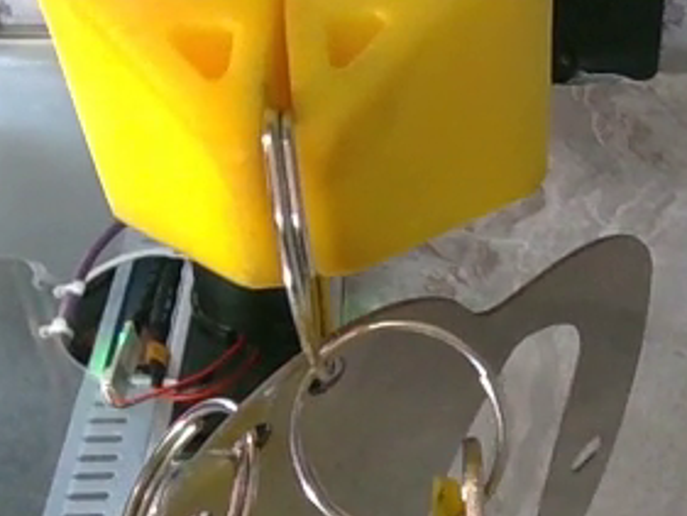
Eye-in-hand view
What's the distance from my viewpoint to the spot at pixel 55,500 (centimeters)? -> Looks like 44.6 cm.
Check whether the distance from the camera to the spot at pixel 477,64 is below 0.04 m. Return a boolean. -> False
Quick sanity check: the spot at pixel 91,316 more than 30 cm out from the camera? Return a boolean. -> True
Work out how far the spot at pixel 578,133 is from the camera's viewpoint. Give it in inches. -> Its depth is about 25.6 in.
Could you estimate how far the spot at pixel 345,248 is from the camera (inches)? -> It's roughly 3.4 in from the lens.
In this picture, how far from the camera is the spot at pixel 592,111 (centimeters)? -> That's 67.0 cm.
